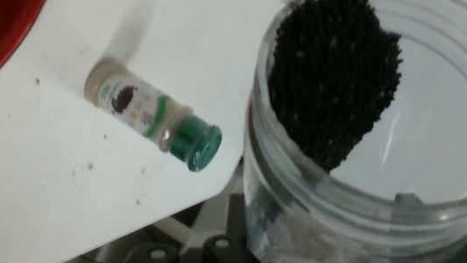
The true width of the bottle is 33 mm.
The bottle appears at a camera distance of 373 mm.
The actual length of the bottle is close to 108 mm.
